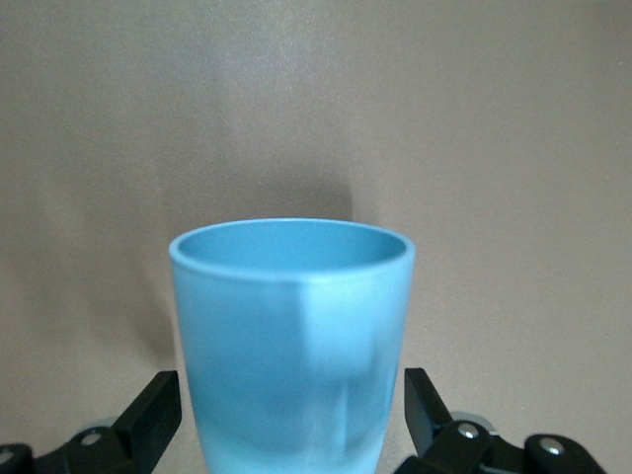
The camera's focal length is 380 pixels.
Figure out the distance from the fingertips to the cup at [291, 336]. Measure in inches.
Distance is 2.8 in.
